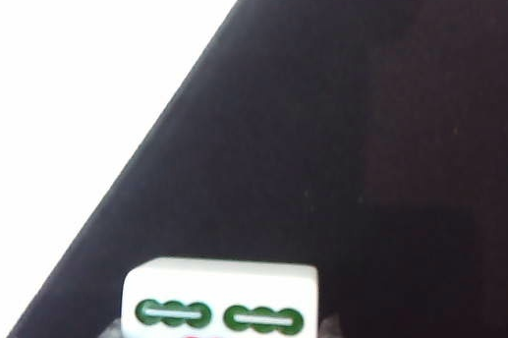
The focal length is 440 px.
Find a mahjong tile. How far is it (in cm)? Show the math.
Pixel: (218, 330)
Endpoints: (122, 329), (315, 329)
Size in the image = 315 - 122 = 193 px
Actual size ~ 4.1 cm
Depth = focal length * actual size / size in the image = 440 * 4.1 / 193 = 9.3 cm
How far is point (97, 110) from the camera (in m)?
0.128
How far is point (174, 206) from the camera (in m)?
0.123
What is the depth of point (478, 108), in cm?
11.7
